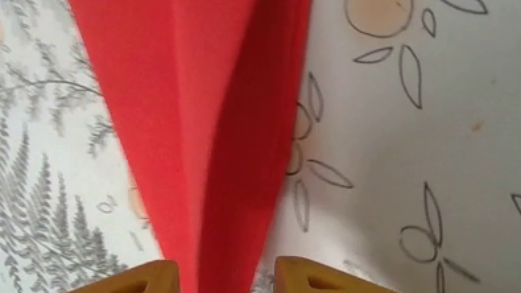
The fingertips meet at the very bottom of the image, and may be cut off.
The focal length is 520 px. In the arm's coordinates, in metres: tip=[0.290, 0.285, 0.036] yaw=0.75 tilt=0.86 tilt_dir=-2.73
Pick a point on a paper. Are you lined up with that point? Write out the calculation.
Paper: pixel (211, 111)
Where the gripper would land if lowered straight down: (307, 243)
Error right in the picture ≈ -0.023 m
Error up in the picture ≈ 0.025 m
Picture right, in the arm's axes = (cos(yaw), sin(yaw)) = (cos(0.75), sin(0.75)) = (0.732, 0.682)
Picture up, in the arm's axes = (-sin(yaw), cos(yaw)) = (-0.682, 0.732)
Move = error right * picture right + error up * picture up = -0.023 * (0.732, 0.682) + 0.025 * (-0.682, 0.732) = (-0.034, 0.003) m
Goal = tip + move = (0.290, 0.285) + (-0.034, 0.003) = (0.256, 0.288) m
Distance to move = sqrt((-0.034)^2 + 0.003^2) = 0.034 m
Lined up (within 0.02 m)? 0.034 >= 0.02, so no
